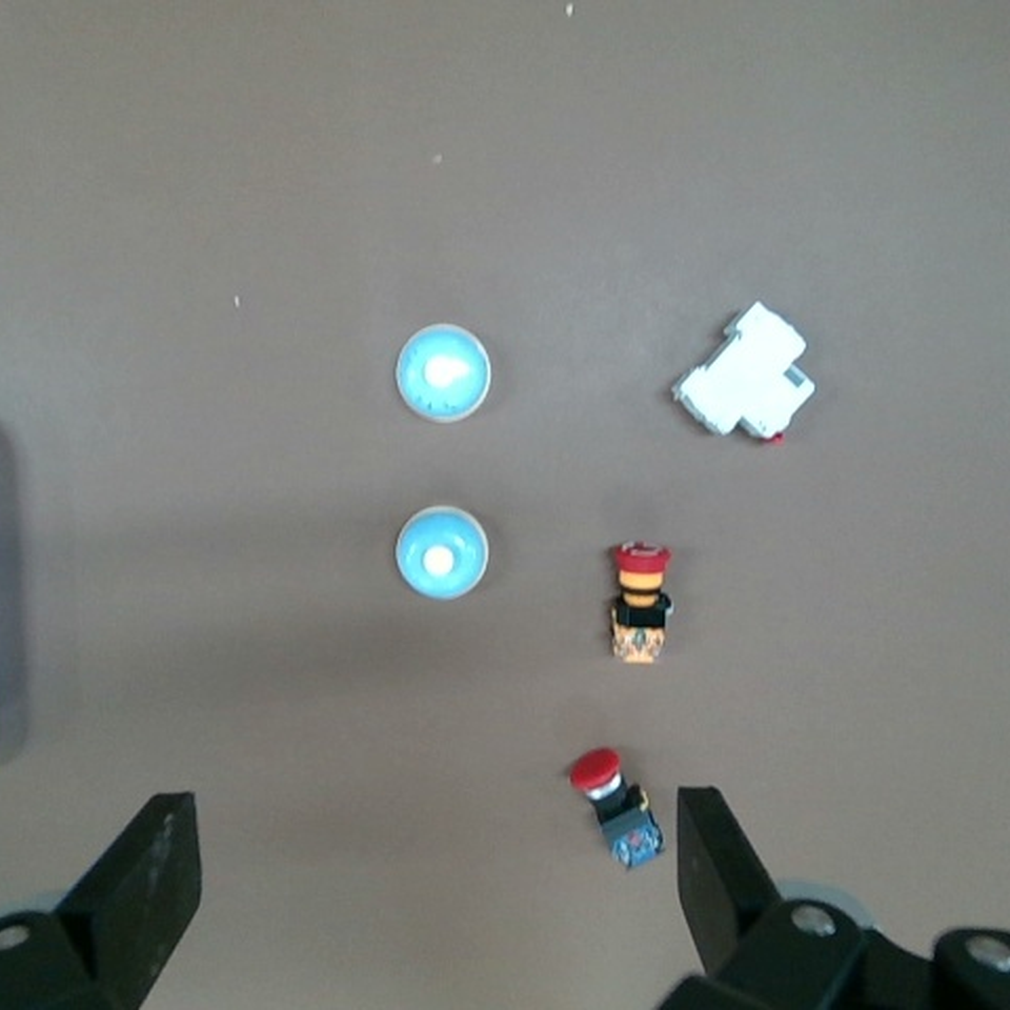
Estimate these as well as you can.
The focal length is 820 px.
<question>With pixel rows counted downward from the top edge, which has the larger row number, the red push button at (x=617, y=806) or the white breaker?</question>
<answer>the red push button</answer>
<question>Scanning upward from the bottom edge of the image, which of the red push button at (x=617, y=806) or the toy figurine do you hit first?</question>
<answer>the red push button</answer>
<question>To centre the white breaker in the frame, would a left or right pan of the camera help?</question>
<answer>right</answer>
